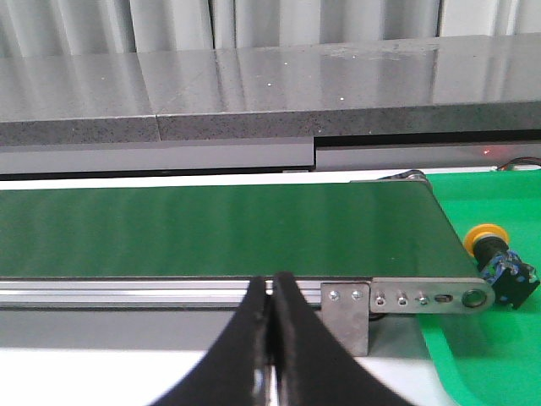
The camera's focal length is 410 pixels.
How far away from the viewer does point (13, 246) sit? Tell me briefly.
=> Roughly 35.5 cm.
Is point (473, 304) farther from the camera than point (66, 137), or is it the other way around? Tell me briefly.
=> Point (66, 137), I'd say.
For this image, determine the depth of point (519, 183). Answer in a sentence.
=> The depth is 49.1 cm.
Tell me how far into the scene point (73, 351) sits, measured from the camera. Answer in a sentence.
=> I'd say 34.4 cm.
